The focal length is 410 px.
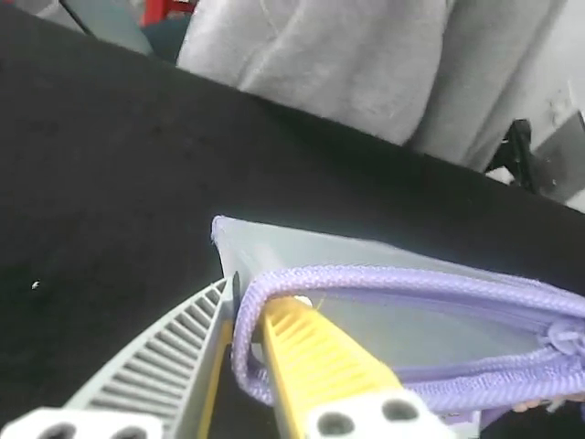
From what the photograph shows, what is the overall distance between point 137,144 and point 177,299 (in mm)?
145

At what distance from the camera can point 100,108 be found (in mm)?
365

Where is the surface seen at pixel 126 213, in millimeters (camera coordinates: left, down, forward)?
(117, 0, 312)

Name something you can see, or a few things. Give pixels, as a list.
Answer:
- pouch (402,293)

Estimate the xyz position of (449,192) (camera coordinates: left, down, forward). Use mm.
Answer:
(-159, -20, 394)

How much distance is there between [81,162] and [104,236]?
7.3 cm

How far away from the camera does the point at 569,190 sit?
47.88 inches

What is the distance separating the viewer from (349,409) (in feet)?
0.242

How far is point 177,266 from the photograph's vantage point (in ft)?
0.973

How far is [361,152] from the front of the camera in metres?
0.403

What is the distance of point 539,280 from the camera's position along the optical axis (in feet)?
1.162

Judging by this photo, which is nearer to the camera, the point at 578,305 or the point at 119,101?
the point at 578,305

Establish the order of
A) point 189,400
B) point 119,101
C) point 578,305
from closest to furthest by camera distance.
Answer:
point 189,400 < point 578,305 < point 119,101

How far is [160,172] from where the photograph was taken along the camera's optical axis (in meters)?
0.340

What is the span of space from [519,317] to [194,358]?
0.361 feet

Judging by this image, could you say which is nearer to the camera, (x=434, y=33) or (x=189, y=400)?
(x=189, y=400)

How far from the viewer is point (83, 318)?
10.38 inches

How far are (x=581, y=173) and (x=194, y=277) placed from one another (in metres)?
1.285
